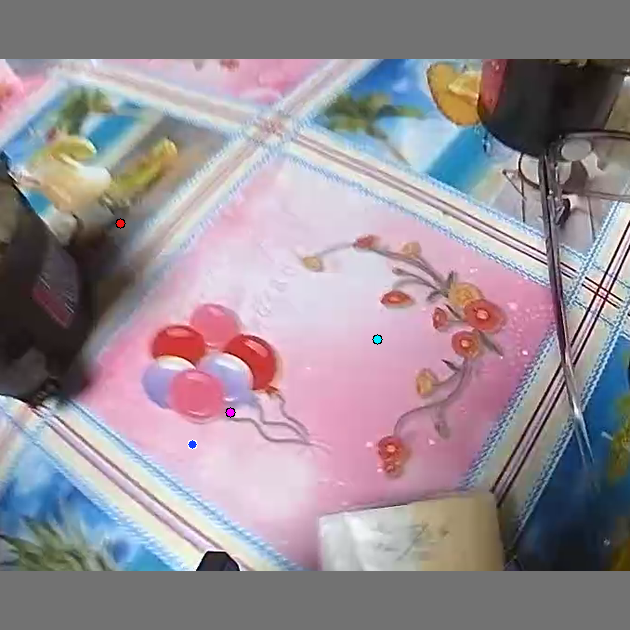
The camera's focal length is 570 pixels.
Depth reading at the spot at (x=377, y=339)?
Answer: 7.4 inches.
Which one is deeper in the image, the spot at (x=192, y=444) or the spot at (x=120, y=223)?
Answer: The spot at (x=120, y=223).
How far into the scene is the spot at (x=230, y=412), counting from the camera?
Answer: 7.1 inches.
